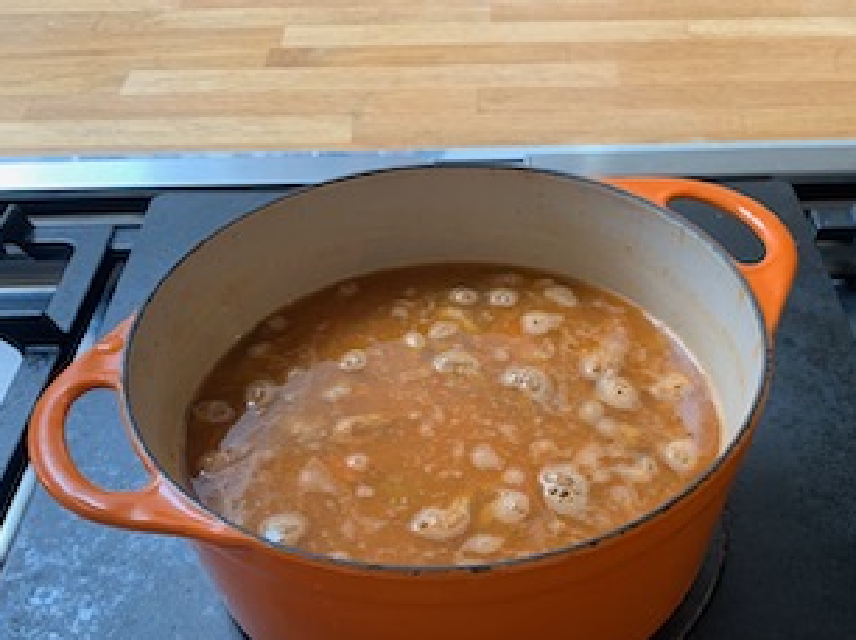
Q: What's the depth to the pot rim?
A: 0.570 m
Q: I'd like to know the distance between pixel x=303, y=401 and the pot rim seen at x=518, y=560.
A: 0.210 m
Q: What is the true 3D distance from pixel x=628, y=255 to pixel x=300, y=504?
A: 0.201 m
